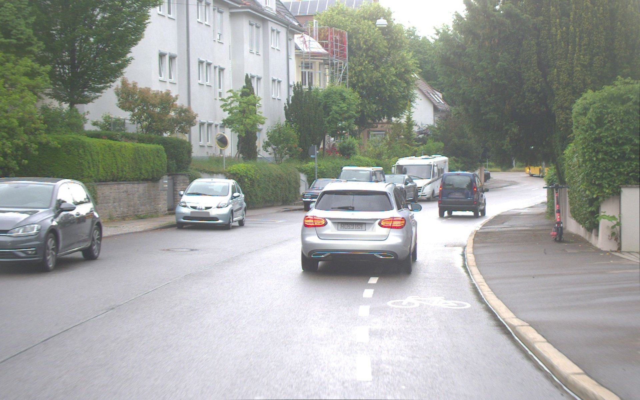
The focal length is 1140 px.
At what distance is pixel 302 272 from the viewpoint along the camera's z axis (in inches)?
699

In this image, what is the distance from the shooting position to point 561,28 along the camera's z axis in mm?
28947

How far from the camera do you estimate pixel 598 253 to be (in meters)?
20.9

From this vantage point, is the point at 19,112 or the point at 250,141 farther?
the point at 250,141

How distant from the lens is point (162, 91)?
43110 mm

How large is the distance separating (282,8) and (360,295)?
5314 cm

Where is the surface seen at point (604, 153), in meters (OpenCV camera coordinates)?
(5.43, -0.80, 21.63)

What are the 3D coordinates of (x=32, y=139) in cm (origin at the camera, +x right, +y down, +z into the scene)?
(-737, -145, 2953)

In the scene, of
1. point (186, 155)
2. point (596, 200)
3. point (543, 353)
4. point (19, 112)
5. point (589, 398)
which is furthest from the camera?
point (186, 155)

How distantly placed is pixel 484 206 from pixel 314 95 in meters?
19.8

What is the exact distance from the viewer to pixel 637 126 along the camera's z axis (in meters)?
21.7

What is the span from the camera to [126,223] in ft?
105

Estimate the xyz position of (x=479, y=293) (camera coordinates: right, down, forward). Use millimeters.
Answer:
(2179, 1300, 15379)

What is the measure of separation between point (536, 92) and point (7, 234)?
16.4 metres

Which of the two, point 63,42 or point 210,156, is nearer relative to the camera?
point 63,42

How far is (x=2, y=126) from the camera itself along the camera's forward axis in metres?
28.8

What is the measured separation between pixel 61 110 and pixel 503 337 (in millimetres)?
23733

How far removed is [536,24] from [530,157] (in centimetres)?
727

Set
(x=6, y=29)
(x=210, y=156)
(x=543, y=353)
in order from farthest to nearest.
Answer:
(x=210, y=156), (x=6, y=29), (x=543, y=353)

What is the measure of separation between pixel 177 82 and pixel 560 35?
23.8 metres

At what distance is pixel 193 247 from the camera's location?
2330cm

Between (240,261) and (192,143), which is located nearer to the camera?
(240,261)

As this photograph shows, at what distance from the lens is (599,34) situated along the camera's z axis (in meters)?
28.2
